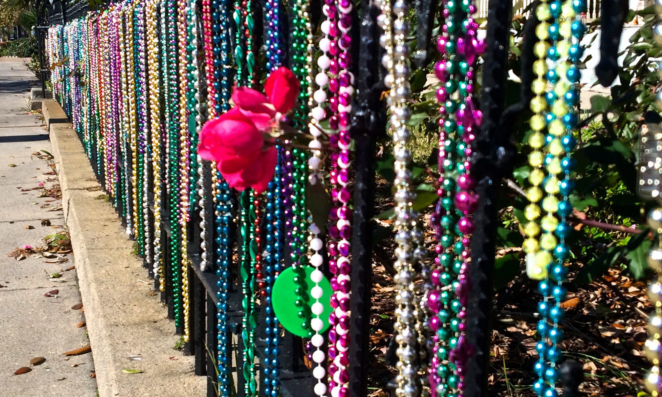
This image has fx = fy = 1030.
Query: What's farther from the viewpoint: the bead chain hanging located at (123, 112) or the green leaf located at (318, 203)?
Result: the bead chain hanging
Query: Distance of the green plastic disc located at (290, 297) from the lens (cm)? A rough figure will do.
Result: 90 cm
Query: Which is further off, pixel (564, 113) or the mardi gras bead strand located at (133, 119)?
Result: the mardi gras bead strand located at (133, 119)
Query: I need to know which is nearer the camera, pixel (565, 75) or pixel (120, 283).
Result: pixel (565, 75)
